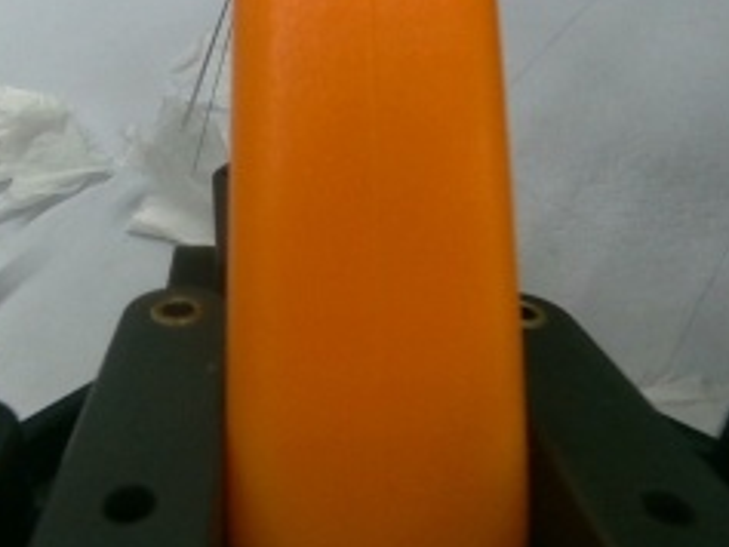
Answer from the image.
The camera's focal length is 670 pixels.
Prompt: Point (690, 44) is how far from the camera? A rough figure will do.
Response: From where the picture was taken, point (690, 44) is about 0.31 m away.

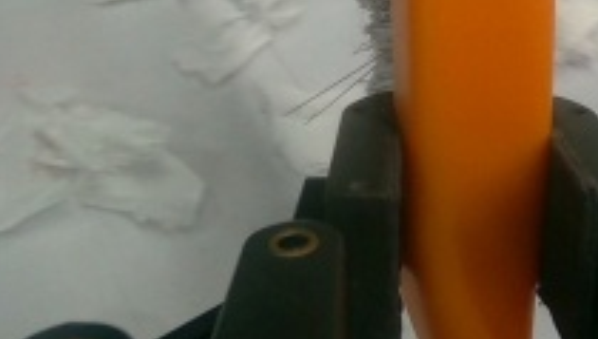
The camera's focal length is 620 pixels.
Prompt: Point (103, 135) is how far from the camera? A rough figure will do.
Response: From where the picture was taken, point (103, 135) is about 0.25 m away.

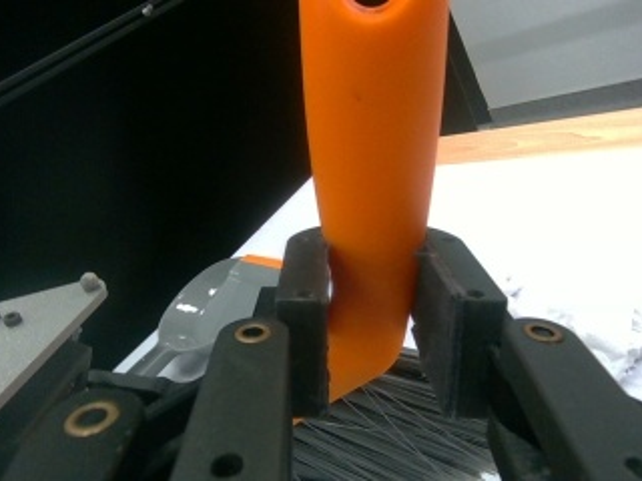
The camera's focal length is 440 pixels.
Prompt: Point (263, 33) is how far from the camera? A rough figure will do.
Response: From where the picture was taken, point (263, 33) is about 1.04 m away.

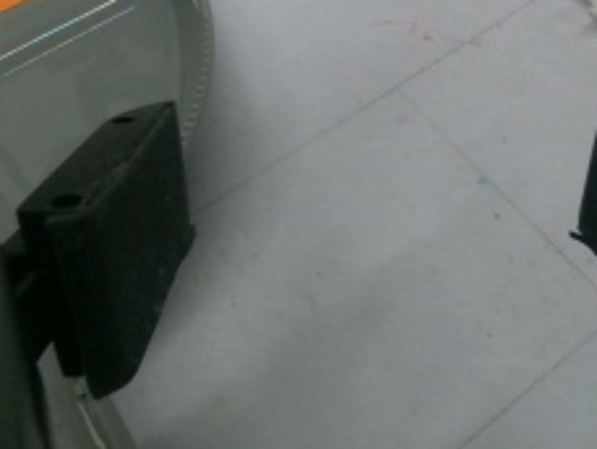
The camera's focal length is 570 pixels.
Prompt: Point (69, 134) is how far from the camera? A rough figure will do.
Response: From where the picture was taken, point (69, 134) is about 0.19 m away.

